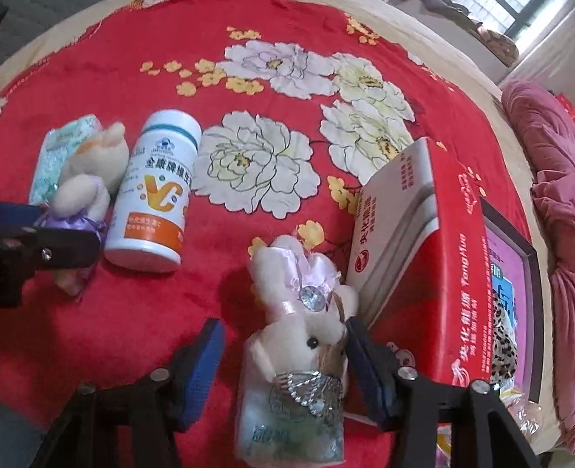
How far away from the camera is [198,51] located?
0.882ft

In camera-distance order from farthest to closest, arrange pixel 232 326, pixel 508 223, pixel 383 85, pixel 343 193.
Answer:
1. pixel 383 85
2. pixel 508 223
3. pixel 343 193
4. pixel 232 326

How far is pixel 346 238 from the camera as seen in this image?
0.20 metres

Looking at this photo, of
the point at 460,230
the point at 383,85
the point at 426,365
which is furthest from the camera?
the point at 383,85

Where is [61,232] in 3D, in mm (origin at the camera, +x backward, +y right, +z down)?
(-84, -101, -3)

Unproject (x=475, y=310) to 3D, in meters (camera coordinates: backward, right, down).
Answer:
(-0.107, 0.100, 0.038)

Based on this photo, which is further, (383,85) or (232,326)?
(383,85)

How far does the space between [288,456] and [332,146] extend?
241mm

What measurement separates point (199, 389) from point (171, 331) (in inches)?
2.86

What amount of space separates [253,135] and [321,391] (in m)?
0.20

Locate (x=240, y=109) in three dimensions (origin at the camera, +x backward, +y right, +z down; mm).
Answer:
(-231, -45, -122)

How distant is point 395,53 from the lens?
1.410 ft

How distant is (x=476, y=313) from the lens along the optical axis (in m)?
0.11

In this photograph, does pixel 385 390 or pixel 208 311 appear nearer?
pixel 385 390

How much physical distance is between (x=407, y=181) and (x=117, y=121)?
0.24m

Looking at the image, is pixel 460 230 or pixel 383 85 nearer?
pixel 460 230

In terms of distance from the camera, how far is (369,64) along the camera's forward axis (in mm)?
365

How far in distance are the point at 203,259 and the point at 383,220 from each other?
12.0 centimetres

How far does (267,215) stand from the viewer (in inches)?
7.33

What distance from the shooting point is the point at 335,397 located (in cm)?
9.6

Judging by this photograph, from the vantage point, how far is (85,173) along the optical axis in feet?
0.36

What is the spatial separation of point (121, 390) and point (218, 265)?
4.24 inches

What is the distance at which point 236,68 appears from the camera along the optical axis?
269mm
